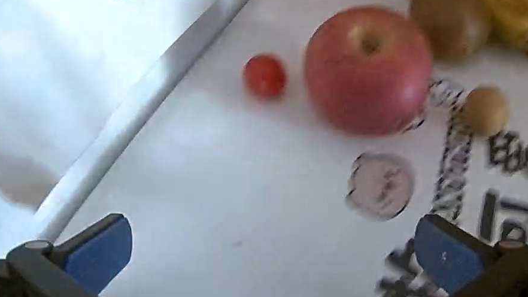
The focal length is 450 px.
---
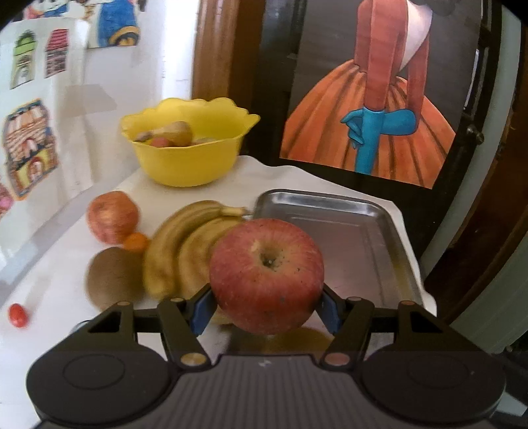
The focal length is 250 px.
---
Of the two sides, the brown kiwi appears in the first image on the right.
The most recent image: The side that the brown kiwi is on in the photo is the left.
